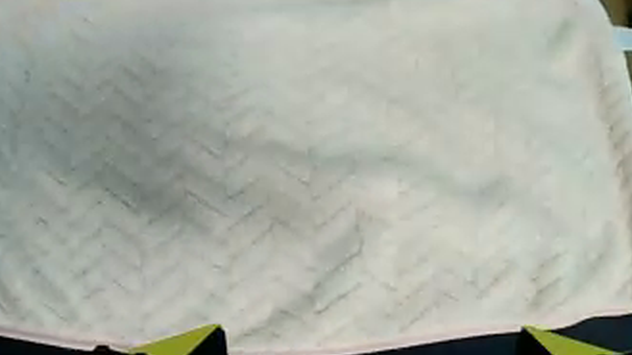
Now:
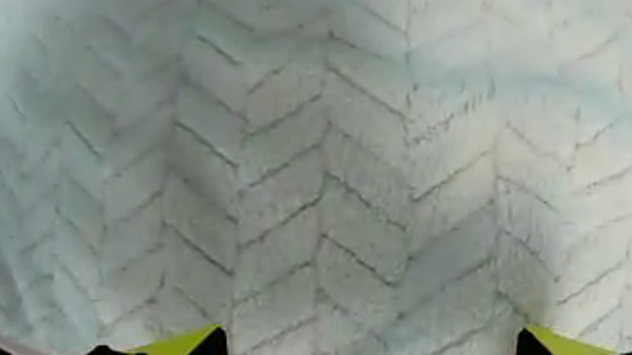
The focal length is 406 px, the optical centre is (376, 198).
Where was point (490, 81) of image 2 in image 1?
[354, 163]
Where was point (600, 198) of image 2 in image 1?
[416, 220]
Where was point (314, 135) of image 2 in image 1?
[264, 197]
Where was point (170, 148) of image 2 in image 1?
[181, 206]
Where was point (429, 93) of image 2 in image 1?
[322, 172]
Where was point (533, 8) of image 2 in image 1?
[380, 115]
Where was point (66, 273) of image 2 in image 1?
[113, 286]
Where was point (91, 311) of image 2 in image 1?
[135, 308]
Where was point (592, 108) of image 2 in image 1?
[412, 172]
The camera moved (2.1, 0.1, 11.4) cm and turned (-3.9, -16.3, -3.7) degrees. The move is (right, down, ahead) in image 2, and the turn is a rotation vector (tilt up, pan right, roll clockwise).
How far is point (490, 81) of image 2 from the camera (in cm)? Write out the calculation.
Same point in image 1: (354, 163)
Lens distortion: too large to triangulate
Depth by eye ≈ 12.1 cm
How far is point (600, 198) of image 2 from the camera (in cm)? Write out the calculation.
Same point in image 1: (416, 220)
Lens distortion: too large to triangulate
Depth by eye ≈ 11.3 cm
